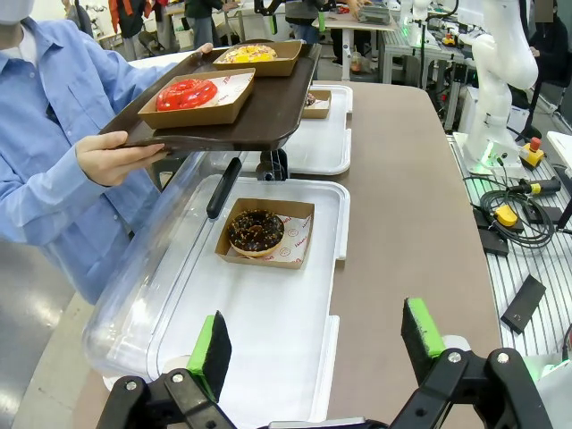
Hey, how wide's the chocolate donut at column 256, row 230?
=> approximately 9.3 centimetres
